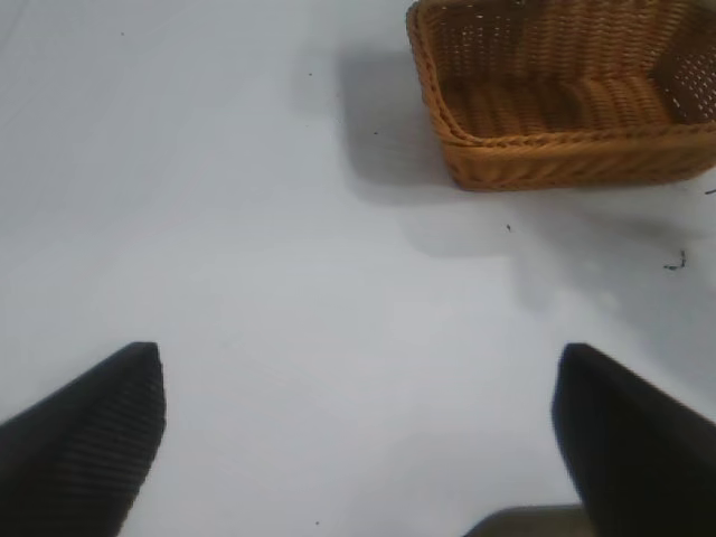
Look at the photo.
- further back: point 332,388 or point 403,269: Point 403,269.
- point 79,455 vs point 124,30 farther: Point 124,30.
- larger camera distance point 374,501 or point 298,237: Point 298,237.
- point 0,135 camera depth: 0.511 m.
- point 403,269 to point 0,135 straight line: 0.375 m.
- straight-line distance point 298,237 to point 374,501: 0.201 m.
